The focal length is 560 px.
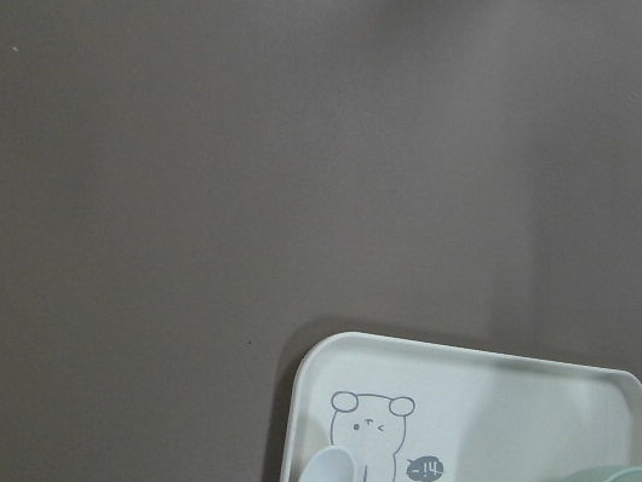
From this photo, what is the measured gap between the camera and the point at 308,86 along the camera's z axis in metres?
0.34

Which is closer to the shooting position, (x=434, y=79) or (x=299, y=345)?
(x=299, y=345)

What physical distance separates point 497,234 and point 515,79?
118mm

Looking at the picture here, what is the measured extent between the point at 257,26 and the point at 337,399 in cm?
22.3

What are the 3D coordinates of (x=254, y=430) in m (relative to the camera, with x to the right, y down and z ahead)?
(-0.036, 0.105, 0.310)

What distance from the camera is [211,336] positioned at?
0.30 meters

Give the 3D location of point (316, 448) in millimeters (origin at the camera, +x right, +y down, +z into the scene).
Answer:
(-2, 120, 324)

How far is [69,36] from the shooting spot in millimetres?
283

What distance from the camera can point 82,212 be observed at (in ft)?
0.92

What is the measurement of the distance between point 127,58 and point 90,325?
138mm

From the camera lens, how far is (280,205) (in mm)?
327

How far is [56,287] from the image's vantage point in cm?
27.2

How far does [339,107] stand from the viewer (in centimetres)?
34.9

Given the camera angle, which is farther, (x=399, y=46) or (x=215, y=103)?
(x=399, y=46)

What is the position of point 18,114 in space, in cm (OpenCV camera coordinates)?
(-14.4, -6.0, 27.1)

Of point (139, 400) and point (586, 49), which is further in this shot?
point (586, 49)

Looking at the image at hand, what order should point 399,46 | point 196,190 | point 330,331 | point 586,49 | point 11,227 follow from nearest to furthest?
point 11,227, point 196,190, point 330,331, point 399,46, point 586,49

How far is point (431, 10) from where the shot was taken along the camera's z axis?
0.39 meters

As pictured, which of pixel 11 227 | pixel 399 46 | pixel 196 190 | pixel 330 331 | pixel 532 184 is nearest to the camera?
pixel 11 227

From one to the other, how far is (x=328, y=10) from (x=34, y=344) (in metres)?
0.25

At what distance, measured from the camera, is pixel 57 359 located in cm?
27.0

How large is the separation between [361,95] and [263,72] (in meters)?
0.07

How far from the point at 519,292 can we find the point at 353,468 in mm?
179
